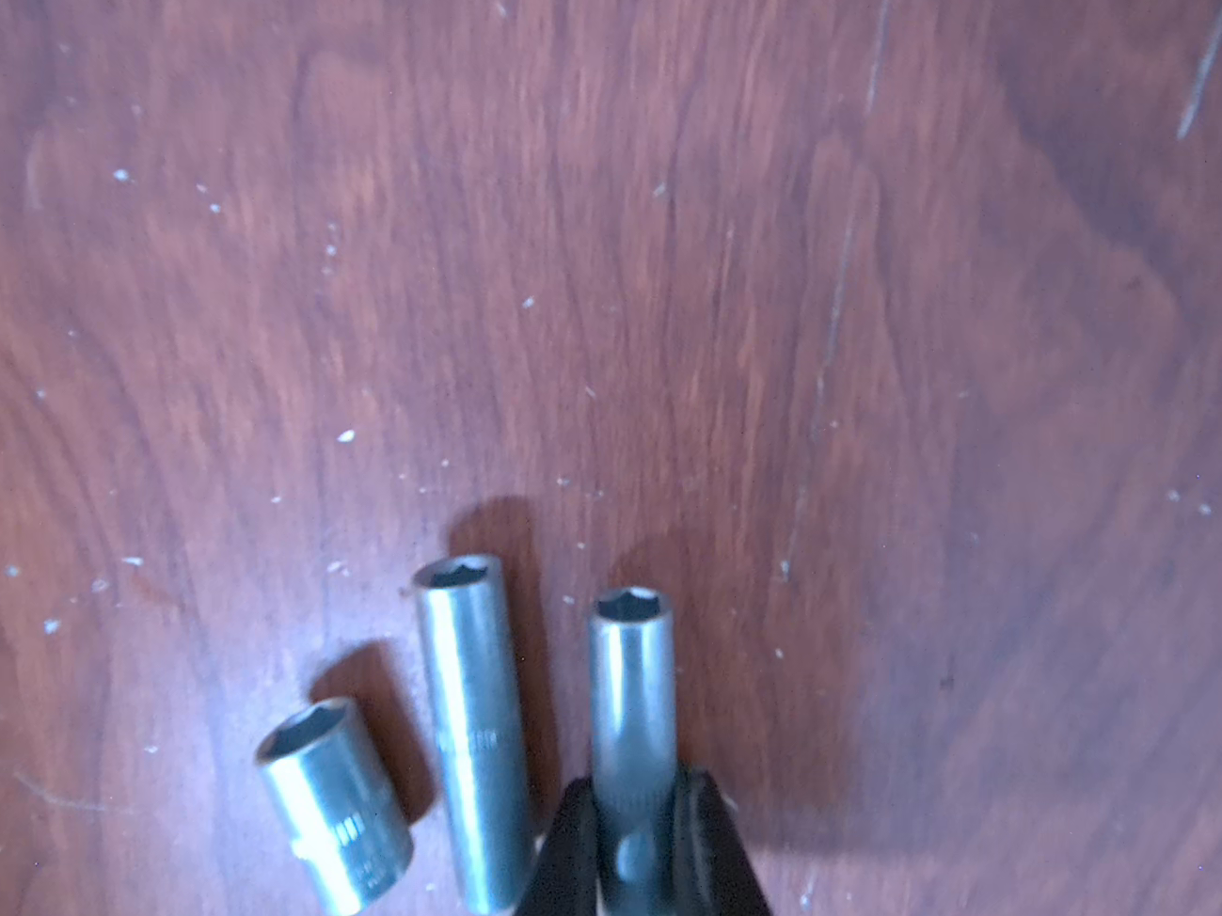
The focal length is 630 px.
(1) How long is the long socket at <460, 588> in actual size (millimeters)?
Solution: ~46 mm
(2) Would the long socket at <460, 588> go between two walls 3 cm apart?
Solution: Yes
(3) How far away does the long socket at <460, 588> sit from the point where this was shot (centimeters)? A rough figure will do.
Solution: ~8 cm
